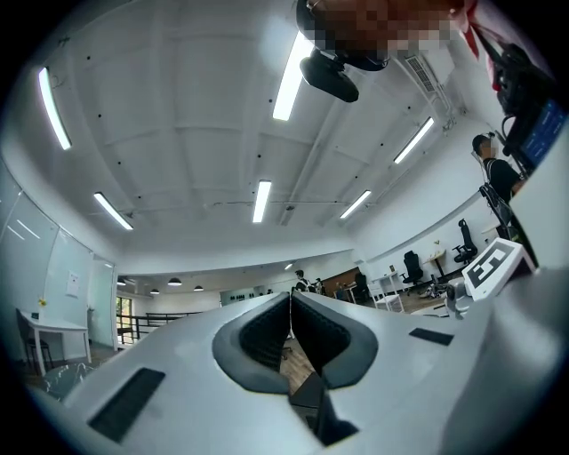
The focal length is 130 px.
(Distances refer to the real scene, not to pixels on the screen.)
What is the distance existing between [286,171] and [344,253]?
4.222 metres

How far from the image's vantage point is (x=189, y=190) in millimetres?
2638

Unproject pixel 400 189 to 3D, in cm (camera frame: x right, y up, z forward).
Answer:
(330.5, 109.3, 316.4)

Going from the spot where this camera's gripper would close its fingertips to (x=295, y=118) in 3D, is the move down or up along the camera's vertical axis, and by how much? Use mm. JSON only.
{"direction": "up", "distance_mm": 1854}

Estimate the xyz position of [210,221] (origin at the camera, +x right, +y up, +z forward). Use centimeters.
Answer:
(-232.0, 15.9, 370.5)

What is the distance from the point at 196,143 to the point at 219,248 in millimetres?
2601

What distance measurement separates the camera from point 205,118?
1583mm

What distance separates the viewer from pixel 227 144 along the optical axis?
6.776ft

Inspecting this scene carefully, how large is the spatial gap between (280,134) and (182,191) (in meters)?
2.486

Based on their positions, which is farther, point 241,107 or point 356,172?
point 356,172

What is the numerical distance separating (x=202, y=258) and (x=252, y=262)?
1346 mm

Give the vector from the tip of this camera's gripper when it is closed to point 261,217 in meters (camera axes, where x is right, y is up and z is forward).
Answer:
(-0.542, 0.257, 2.650)

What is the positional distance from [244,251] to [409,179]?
506.9cm

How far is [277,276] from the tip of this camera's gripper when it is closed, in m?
4.882

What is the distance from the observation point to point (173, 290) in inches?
149.64

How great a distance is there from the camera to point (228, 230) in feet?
12.360

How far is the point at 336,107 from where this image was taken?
5.391 ft

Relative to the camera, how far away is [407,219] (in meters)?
3.065

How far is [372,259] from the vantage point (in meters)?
4.383

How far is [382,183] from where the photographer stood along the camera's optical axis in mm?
3424

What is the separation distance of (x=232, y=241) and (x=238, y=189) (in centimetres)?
150.5

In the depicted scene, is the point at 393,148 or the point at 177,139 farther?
the point at 393,148

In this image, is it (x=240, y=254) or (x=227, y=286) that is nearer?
(x=240, y=254)

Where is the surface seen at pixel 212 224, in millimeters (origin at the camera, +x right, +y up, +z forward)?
(-2214, 78, 3686)

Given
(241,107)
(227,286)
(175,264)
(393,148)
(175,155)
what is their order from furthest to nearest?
(227,286)
(175,264)
(393,148)
(175,155)
(241,107)

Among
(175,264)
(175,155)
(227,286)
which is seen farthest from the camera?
(227,286)

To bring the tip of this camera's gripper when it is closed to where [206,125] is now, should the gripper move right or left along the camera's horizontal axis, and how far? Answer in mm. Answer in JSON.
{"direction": "left", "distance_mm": 1326}
